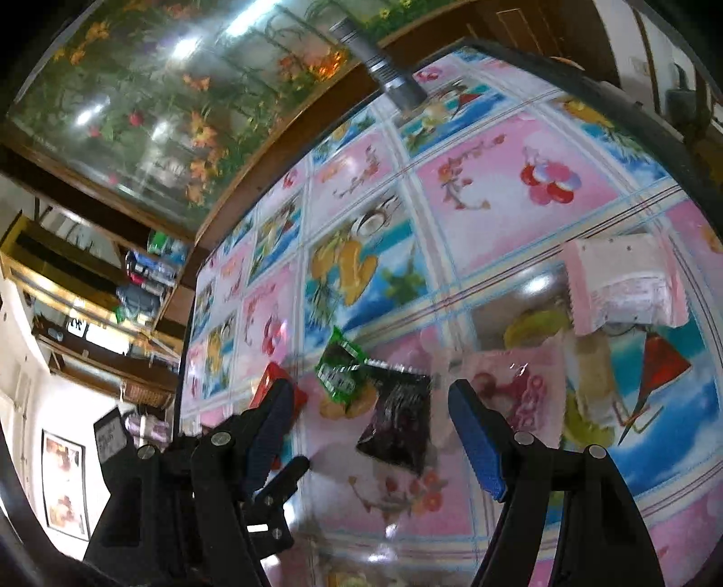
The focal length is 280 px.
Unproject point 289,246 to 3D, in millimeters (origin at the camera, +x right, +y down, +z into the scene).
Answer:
(-102, -82, 339)

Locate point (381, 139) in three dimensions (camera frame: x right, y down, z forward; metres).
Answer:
(0.015, -0.212, 0.297)

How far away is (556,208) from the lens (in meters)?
0.13

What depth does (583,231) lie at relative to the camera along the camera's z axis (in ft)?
0.39

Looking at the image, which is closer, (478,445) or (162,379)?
(478,445)

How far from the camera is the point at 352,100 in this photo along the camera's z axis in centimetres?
86.4

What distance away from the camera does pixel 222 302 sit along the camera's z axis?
1.469 ft

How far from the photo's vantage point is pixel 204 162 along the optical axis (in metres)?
0.99

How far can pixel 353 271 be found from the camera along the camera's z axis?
23.6cm

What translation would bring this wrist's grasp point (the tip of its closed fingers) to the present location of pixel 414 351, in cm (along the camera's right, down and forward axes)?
(2.7, -1.2, 3.9)

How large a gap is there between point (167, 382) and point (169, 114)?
344.7 centimetres

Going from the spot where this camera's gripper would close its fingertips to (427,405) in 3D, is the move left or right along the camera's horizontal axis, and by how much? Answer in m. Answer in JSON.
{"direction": "right", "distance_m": 0.030}

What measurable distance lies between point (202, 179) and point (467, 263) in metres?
1.38

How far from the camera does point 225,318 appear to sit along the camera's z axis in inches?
16.18

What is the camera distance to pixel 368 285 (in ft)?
0.71

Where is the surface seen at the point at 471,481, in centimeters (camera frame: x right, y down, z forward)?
(5.3, 8.8, 11.7)

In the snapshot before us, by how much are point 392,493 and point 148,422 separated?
359.6cm

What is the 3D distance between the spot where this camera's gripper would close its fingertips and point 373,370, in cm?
3.5

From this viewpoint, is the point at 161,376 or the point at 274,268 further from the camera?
the point at 161,376

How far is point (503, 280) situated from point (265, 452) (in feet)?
0.47

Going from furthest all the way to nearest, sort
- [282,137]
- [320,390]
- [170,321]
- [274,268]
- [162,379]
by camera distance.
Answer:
[162,379], [170,321], [282,137], [274,268], [320,390]

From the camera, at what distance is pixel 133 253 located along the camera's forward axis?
4.321 ft

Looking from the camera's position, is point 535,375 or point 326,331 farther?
point 326,331

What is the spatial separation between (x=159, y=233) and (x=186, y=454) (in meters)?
1.61

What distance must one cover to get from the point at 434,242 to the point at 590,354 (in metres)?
0.13

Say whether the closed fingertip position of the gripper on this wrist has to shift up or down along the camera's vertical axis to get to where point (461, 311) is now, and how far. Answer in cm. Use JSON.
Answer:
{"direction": "up", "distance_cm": 3.6}

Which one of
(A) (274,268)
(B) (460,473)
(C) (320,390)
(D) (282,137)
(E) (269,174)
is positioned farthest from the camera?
(E) (269,174)
